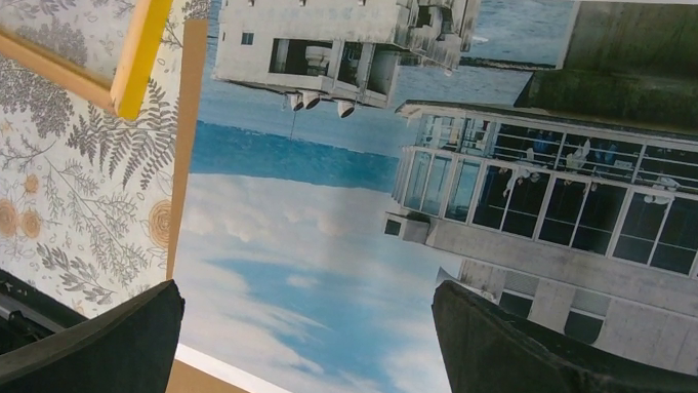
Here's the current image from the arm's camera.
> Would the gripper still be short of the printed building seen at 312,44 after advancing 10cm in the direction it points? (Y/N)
Y
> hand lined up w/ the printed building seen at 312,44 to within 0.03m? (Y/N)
Y
